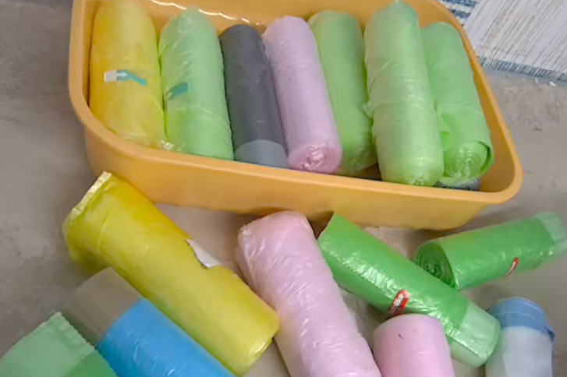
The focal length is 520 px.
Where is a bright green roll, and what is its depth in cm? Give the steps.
Location: (196, 118)
Edge pixels: (163, 89), (224, 82)
Apparent size = √((224 − 163)² + (89 − 82)²) = 61 px
Actual size ≈ 4.3 cm
Distance from the camera = focal length × actual size ÷ apparent size = 520 × 4.3 ÷ 61 = 36.7 cm
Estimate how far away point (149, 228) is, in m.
0.31
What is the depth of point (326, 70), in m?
0.45
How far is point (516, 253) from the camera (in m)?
0.43
